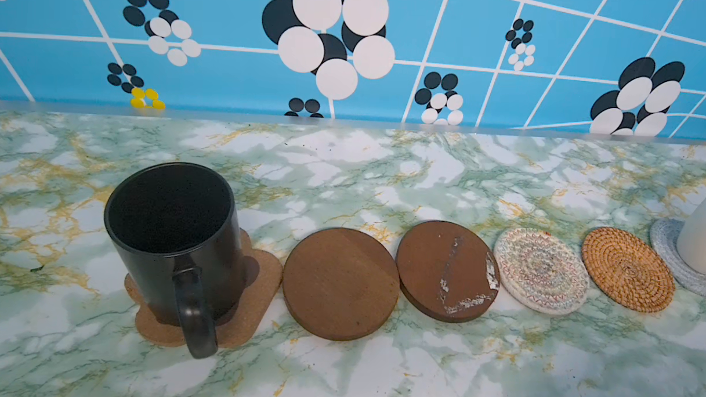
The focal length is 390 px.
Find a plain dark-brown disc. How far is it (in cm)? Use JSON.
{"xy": [341, 282], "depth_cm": 36.3}
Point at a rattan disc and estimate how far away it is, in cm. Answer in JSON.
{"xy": [627, 270], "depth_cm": 44.8}
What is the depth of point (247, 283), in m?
0.351
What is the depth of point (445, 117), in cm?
59.7
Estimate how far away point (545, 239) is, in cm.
45.3
